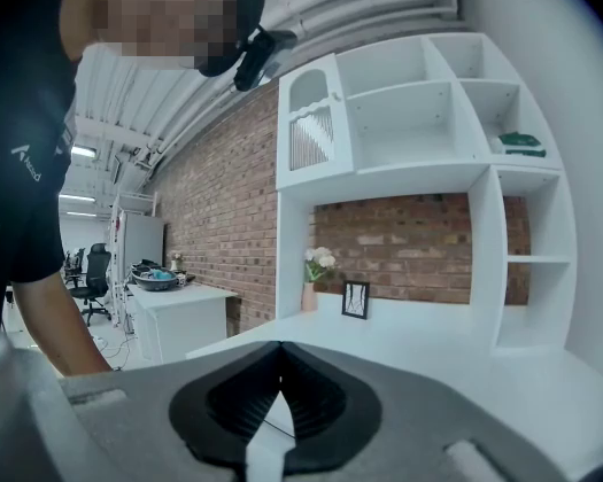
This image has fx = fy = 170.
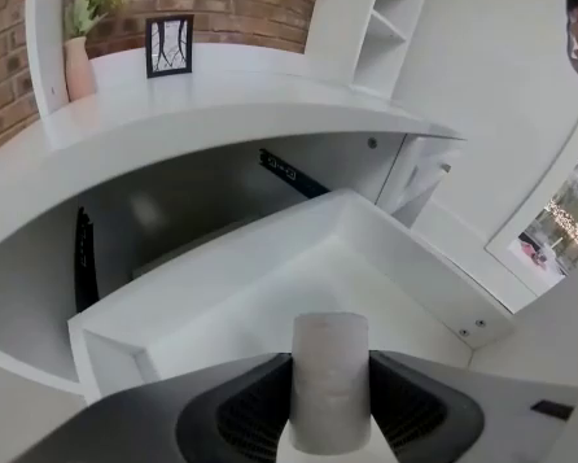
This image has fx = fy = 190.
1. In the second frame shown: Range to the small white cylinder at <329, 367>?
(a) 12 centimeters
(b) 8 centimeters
b
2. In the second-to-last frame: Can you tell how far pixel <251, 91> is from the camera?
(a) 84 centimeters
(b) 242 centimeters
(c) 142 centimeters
c
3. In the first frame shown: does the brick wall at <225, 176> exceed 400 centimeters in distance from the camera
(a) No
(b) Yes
a
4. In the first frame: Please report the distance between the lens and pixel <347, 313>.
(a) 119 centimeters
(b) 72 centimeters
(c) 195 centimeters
b
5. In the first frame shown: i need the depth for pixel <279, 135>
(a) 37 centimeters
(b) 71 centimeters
b
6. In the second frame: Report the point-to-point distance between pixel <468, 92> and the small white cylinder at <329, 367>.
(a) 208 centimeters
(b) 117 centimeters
b
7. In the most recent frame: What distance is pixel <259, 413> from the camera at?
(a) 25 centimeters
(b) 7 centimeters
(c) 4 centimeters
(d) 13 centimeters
b
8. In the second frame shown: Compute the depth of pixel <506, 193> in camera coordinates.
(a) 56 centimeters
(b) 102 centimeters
a
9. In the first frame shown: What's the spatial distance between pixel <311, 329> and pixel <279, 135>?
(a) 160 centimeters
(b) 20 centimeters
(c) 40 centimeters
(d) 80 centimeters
d
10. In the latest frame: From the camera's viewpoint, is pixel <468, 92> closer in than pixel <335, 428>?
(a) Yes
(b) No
b
